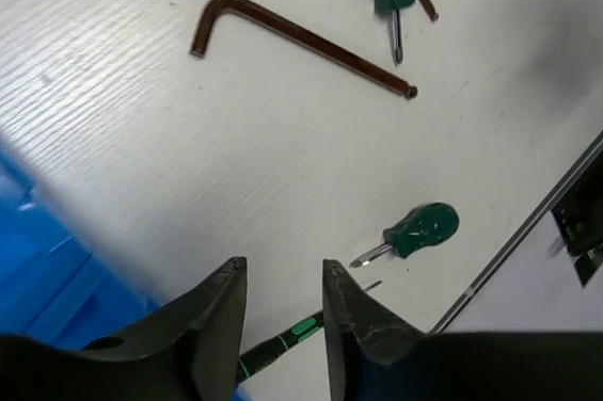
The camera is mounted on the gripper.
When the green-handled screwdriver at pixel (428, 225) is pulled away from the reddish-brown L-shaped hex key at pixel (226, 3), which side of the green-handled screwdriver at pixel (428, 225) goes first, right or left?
right
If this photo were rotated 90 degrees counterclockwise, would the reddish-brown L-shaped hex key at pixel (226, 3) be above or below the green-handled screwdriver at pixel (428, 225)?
below
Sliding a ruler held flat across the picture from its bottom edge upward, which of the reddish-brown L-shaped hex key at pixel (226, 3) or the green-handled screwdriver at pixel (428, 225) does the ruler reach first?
the green-handled screwdriver
